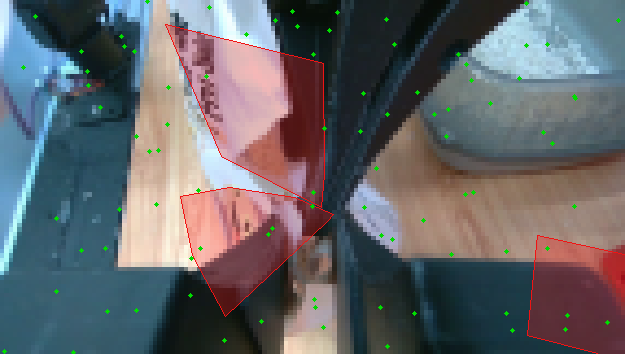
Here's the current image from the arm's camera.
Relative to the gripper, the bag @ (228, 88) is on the left.
